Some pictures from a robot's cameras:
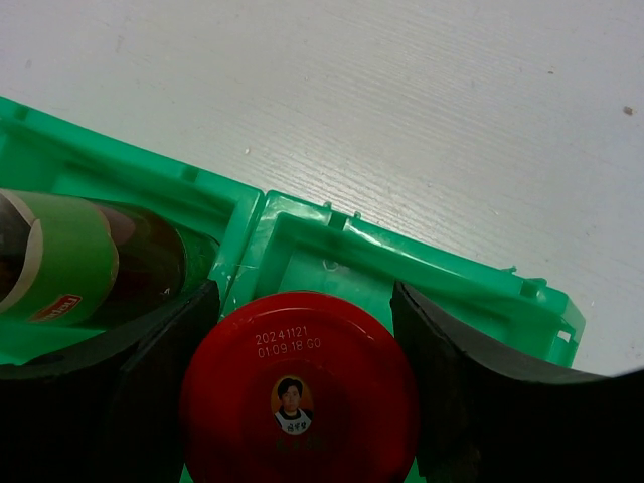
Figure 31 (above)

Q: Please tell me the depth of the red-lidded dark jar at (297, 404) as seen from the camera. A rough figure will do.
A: 4 inches
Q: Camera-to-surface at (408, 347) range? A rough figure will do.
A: 5 inches
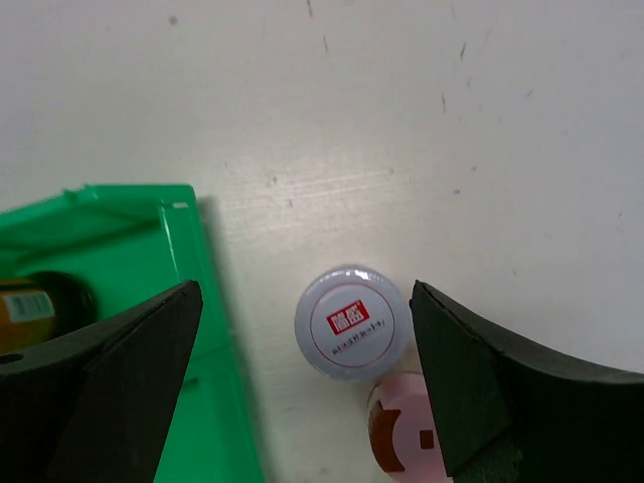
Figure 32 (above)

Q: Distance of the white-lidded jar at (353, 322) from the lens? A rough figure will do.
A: 8 inches
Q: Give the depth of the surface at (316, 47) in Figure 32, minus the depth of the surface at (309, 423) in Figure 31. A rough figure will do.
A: 9 inches
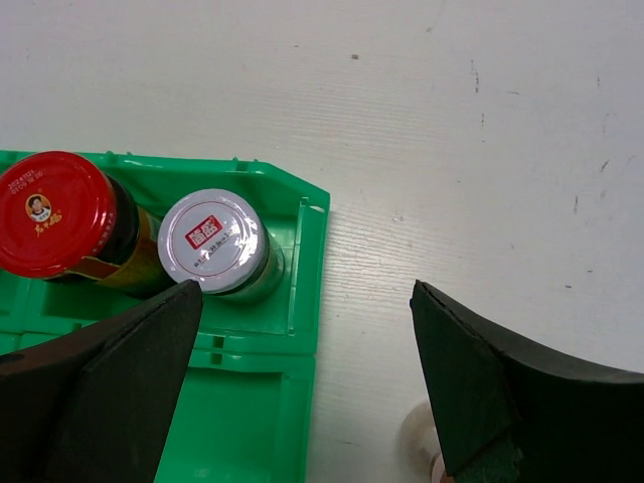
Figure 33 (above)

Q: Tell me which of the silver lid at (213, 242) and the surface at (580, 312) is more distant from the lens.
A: the surface at (580, 312)
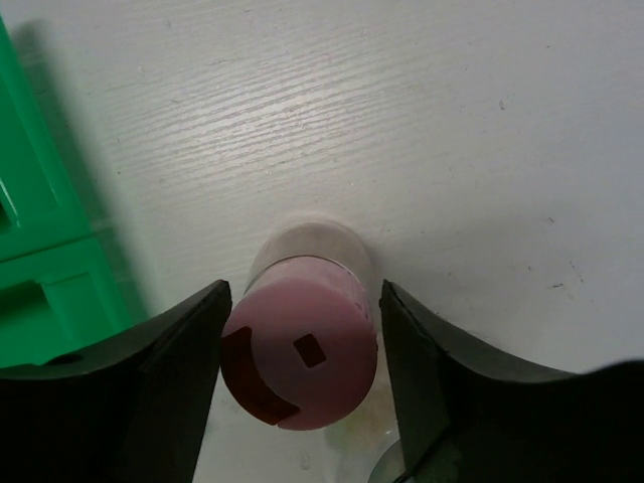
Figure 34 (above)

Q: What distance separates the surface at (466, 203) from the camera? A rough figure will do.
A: 8 inches
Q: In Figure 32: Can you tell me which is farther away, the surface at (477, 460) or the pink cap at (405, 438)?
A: the pink cap at (405, 438)
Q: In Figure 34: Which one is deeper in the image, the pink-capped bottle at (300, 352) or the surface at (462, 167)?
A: the surface at (462, 167)
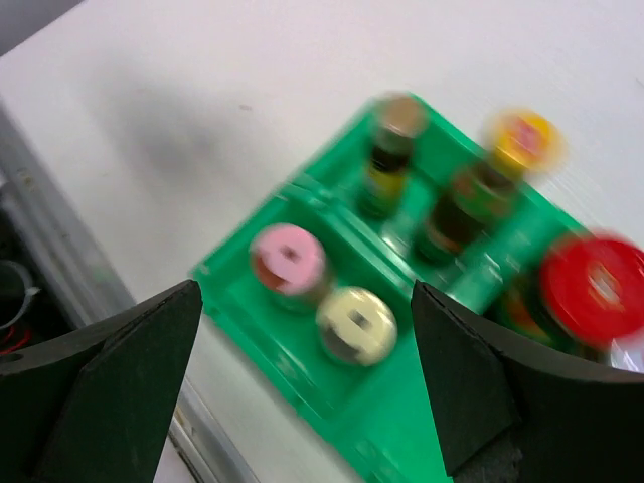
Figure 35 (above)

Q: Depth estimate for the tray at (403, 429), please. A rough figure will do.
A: 13 inches
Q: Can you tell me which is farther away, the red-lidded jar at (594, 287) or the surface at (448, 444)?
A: the red-lidded jar at (594, 287)
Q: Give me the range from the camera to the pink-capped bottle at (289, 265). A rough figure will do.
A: 11 inches
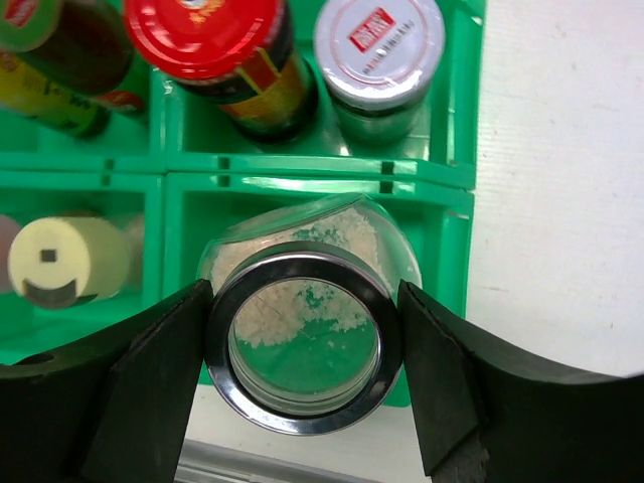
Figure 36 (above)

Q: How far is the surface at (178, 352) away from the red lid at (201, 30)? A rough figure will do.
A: 5 inches
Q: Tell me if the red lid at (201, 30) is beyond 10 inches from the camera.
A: no
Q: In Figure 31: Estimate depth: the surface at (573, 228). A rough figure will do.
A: 10 inches
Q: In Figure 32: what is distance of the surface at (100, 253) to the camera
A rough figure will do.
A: 12 inches
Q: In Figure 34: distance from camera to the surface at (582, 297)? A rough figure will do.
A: 9 inches
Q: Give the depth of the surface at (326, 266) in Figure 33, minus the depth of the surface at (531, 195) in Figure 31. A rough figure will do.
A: 3 inches
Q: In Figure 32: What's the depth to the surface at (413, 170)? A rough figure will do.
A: 12 inches
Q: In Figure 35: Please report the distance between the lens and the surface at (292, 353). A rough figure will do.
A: 14 inches
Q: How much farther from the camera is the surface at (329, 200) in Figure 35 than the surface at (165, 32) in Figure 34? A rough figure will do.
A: 4 inches
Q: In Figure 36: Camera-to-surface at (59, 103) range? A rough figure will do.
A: 10 inches
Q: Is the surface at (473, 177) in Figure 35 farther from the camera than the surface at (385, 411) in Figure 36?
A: no
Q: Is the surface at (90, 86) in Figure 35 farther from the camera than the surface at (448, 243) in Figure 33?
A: yes
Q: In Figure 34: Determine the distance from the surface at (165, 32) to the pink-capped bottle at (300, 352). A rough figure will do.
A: 7 inches
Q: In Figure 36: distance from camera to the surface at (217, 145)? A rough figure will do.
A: 10 inches
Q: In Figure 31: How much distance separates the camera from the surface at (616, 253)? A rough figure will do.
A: 10 inches
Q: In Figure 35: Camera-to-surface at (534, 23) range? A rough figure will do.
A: 16 inches
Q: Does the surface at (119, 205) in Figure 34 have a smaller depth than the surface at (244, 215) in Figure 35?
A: yes
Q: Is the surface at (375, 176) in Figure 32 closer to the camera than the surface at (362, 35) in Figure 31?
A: no
